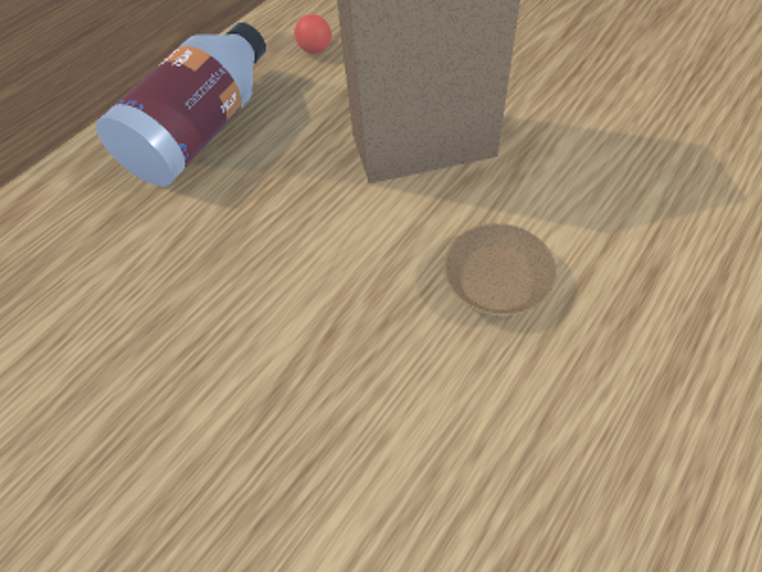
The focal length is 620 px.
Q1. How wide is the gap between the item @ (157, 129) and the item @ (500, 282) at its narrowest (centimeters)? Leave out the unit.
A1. 19.6

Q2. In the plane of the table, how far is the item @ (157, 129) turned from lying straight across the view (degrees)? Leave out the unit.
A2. 62

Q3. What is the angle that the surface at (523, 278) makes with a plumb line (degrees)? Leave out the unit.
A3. 90

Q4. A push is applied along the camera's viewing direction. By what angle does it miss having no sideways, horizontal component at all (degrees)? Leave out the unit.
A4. 34

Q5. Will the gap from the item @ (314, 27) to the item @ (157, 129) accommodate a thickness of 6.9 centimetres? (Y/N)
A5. N

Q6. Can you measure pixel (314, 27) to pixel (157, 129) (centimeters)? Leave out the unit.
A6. 17.2

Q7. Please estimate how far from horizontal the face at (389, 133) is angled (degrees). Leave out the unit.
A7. 90

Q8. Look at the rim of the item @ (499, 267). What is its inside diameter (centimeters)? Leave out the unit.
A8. 7.0

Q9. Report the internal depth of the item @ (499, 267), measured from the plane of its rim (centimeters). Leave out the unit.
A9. 1.0

